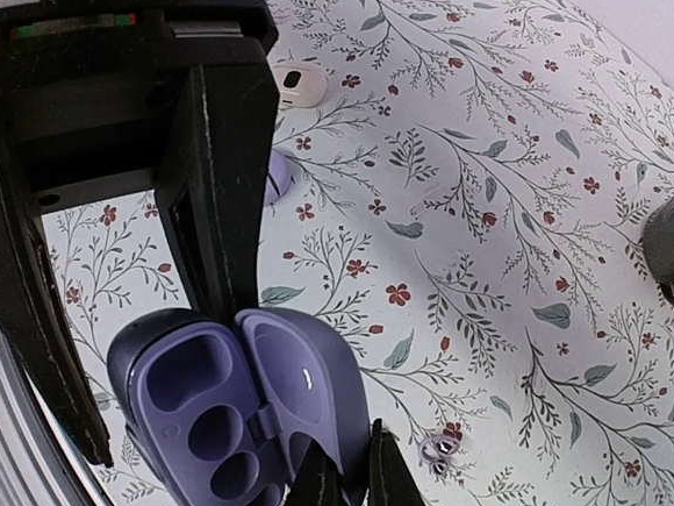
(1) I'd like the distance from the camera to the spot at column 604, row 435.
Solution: Approx. 23.2 cm.
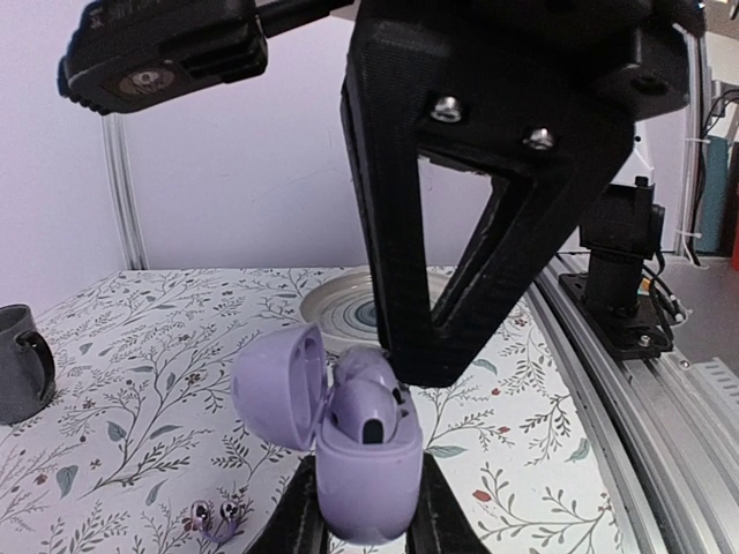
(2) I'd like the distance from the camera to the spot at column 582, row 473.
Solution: Approx. 19.5 cm.
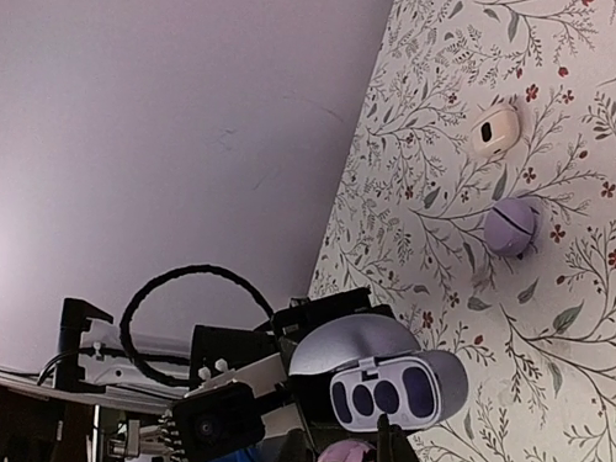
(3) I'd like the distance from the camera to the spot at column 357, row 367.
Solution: Approx. 16.5 cm.
